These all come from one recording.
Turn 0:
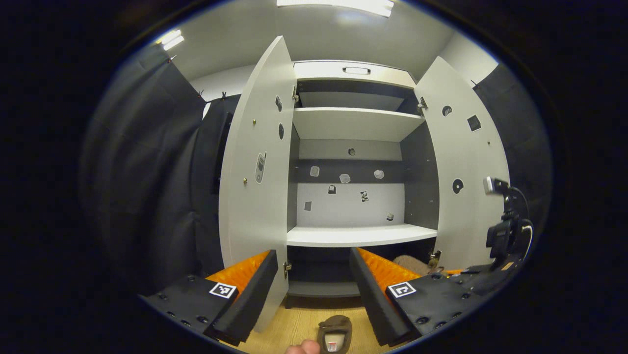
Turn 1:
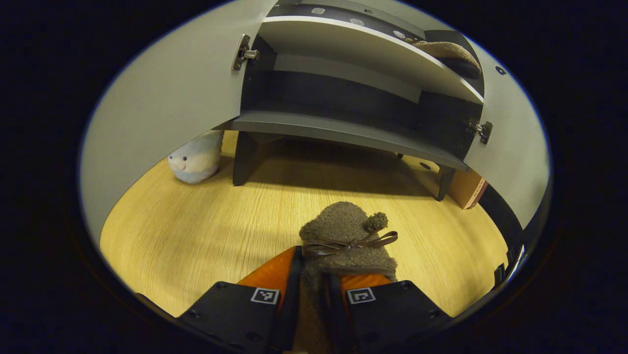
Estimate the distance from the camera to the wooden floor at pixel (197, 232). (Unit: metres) 0.158 metres.
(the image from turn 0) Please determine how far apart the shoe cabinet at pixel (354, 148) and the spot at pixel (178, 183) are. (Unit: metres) 1.051 metres.
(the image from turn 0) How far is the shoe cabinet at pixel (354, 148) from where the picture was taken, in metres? 0.742 metres.
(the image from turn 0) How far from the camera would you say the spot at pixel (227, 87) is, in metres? 1.080 metres.
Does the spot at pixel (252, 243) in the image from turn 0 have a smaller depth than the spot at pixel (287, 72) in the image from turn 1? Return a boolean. True
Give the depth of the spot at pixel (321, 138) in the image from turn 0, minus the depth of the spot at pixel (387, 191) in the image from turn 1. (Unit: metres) 0.451 metres.
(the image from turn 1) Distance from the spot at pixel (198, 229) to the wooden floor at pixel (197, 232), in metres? 0.005 metres.
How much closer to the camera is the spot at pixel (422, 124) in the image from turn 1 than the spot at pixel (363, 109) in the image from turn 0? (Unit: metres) 0.096 metres.
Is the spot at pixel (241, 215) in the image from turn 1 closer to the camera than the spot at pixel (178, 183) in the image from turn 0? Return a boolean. True
